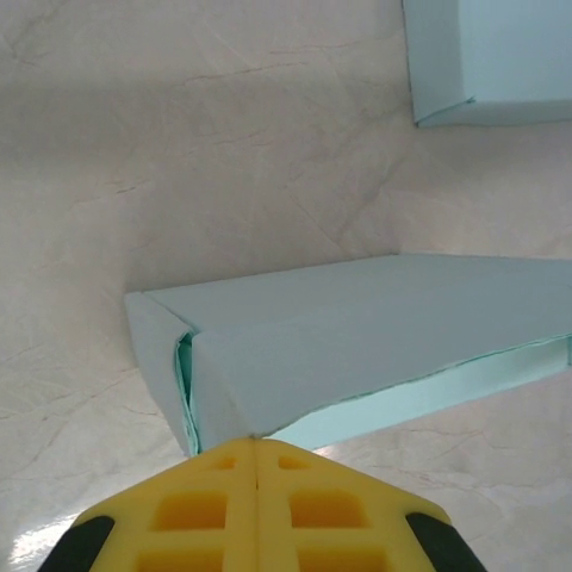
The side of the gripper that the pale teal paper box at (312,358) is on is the right.
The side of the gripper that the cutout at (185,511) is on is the left.
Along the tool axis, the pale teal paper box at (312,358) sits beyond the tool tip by 2.8 centimeters.
